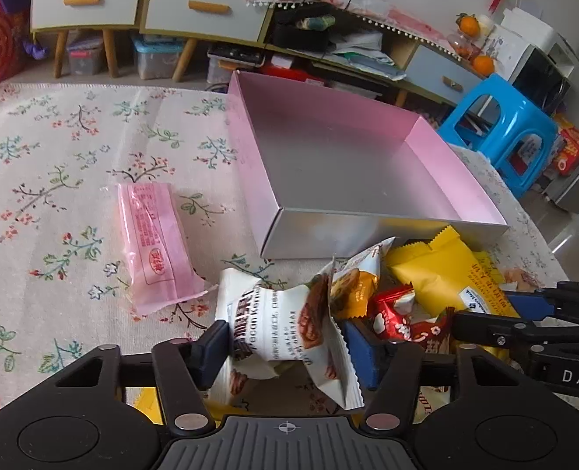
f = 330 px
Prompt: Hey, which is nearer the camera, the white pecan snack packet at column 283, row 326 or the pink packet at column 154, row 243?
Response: the white pecan snack packet

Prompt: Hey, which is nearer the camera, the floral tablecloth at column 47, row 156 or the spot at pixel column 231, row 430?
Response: the spot at pixel column 231, row 430

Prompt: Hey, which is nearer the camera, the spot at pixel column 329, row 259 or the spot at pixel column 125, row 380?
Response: the spot at pixel column 125, row 380

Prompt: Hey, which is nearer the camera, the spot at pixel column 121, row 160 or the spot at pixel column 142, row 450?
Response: the spot at pixel column 142, row 450

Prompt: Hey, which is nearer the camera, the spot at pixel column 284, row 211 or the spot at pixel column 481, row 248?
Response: the spot at pixel column 284, row 211

